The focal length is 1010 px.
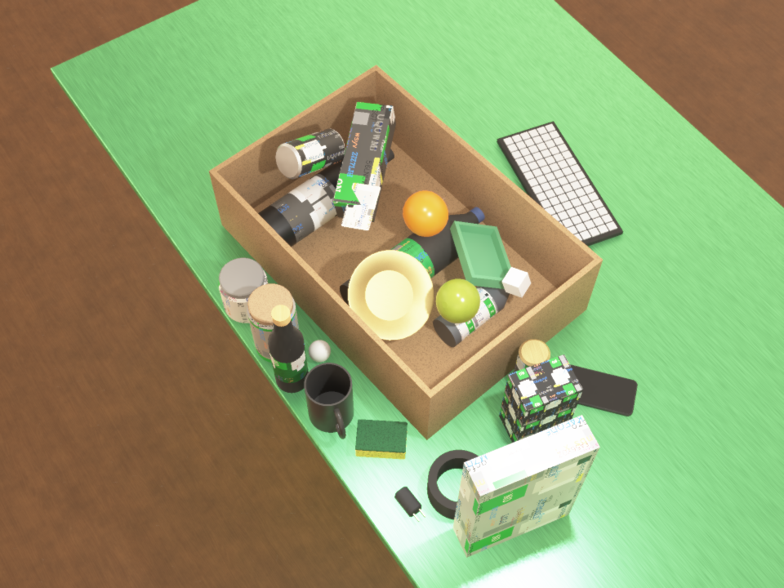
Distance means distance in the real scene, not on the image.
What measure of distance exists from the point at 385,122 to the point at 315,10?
1.727 ft

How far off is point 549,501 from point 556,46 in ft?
3.616

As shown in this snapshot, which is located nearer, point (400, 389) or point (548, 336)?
point (400, 389)

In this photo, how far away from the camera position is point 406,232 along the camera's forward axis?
197.2 centimetres

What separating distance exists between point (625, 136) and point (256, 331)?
0.894 meters

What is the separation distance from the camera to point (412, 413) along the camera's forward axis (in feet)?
5.656

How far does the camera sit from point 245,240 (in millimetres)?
1915

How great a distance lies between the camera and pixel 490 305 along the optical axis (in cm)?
182.5

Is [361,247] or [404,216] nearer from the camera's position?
[404,216]

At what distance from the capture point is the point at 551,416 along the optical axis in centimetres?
167.2

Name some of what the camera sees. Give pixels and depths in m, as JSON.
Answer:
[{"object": "block", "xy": [516, 282], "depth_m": 1.760}, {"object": "ball", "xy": [319, 350], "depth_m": 1.797}]

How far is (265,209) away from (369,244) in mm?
211

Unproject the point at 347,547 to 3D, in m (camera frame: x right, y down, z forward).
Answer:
(-0.113, 0.643, 2.566)

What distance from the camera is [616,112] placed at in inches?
84.13

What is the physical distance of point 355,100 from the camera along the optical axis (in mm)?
1991

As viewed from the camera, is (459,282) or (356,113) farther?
(356,113)

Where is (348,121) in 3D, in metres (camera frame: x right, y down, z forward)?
(-0.087, -0.345, 2.022)

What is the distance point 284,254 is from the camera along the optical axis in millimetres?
1770
